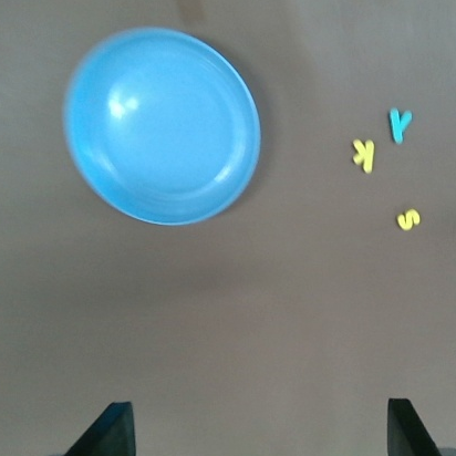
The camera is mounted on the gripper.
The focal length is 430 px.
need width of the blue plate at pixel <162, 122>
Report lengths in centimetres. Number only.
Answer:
19.9
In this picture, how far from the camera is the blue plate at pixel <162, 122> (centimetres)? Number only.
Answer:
45.9
